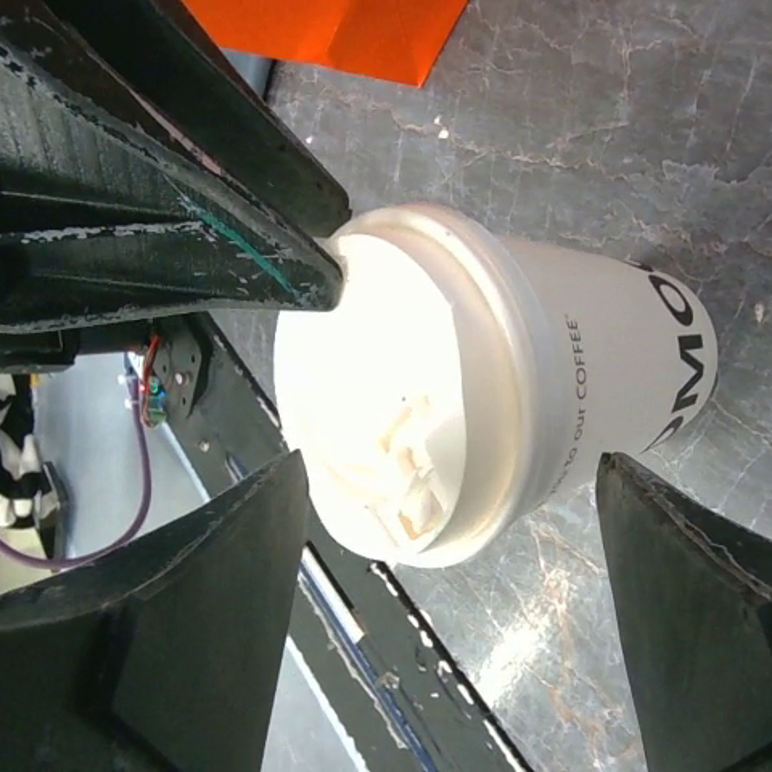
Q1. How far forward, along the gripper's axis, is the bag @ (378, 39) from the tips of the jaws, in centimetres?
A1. 20.6

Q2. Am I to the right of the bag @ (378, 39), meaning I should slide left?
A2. yes

